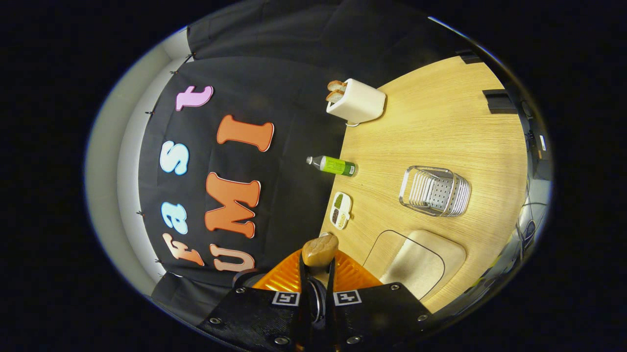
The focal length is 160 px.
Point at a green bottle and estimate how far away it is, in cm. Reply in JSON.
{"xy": [333, 165], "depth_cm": 54.6}
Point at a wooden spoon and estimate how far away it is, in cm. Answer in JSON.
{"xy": [319, 250], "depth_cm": 10.8}
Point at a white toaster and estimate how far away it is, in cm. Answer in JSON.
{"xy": [357, 100], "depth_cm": 40.5}
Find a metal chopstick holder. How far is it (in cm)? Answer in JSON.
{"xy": [435, 190], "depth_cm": 24.6}
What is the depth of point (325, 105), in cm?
74.1
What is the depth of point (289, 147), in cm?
74.5
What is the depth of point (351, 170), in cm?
56.8
